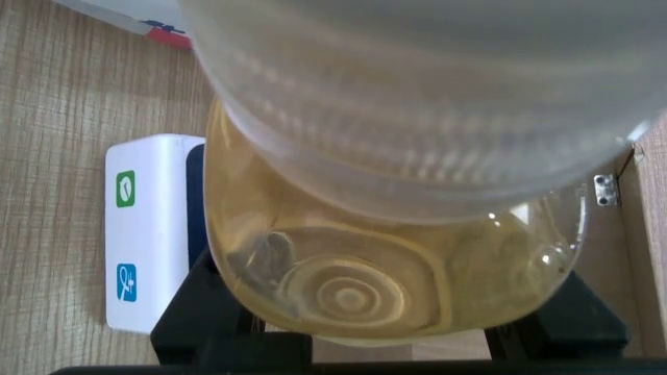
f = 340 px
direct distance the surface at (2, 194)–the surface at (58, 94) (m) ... 0.056
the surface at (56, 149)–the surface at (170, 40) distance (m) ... 0.087
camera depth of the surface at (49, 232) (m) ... 0.163
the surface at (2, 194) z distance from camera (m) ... 0.151
